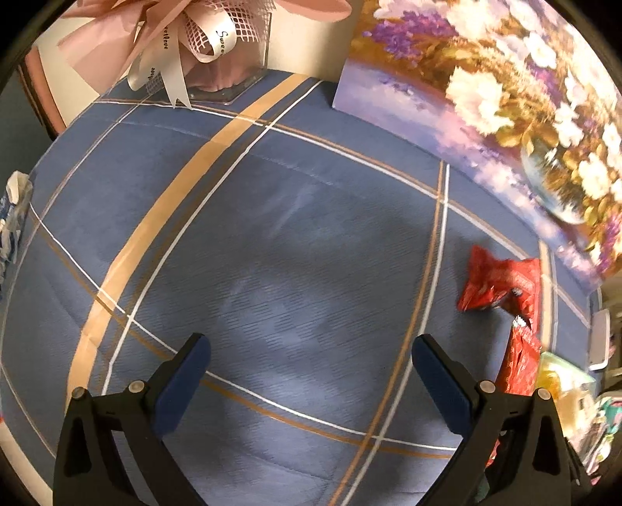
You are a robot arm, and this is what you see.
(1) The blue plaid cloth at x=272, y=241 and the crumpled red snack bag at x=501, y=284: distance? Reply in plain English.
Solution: 18.1 cm or so.
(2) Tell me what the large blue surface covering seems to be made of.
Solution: It seems to be made of woven fabric.
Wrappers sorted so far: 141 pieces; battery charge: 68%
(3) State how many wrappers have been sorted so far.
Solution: So far, 141 pieces have been sorted.
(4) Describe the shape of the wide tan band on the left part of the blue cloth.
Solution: It is a long, narrow strip that curves slightly.
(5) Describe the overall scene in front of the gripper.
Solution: A blue cloth with white, tan and brown stripes covers a surface, with its middle left clear. Shiny red wrappers and some small items sit on the right, below a colorful picture of flowers in a vase. Pink ribbon and wrapping material are at the top left, and two dark gripper fingers reach in from the bottom.
